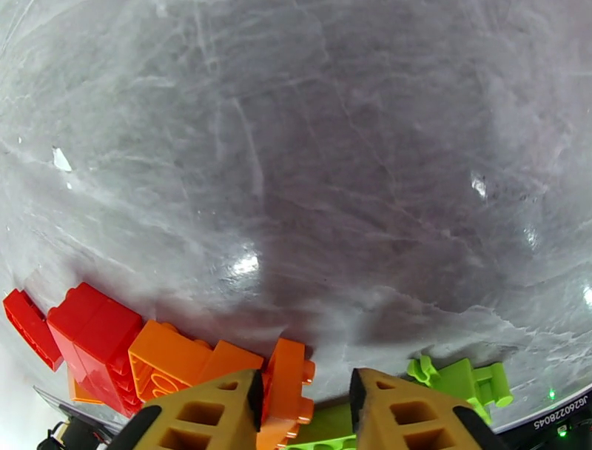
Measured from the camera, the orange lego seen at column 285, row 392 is 8.6 centimetres away.
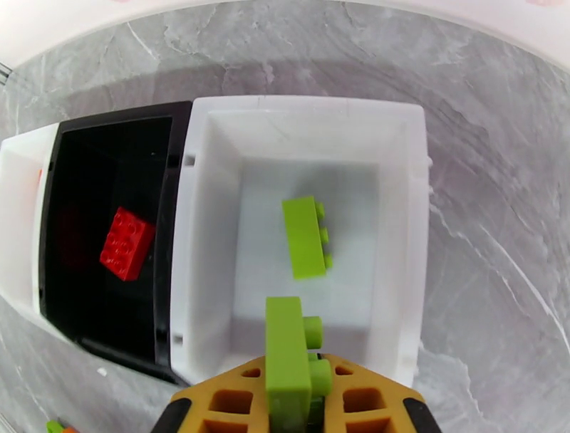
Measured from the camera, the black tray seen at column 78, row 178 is 18.0 centimetres away.
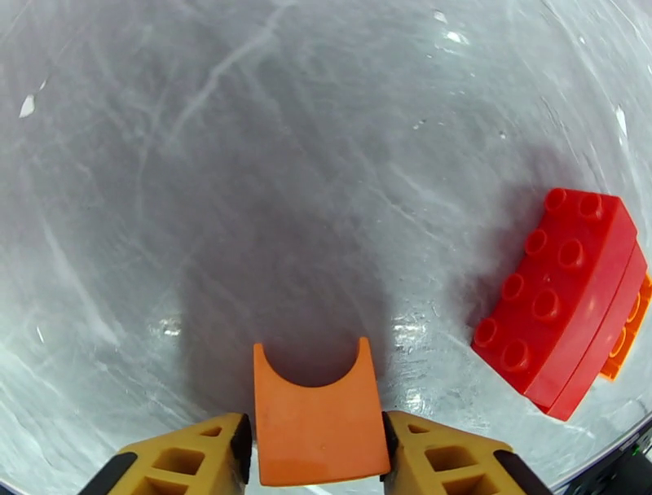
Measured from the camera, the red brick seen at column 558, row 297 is 7.4 centimetres away.
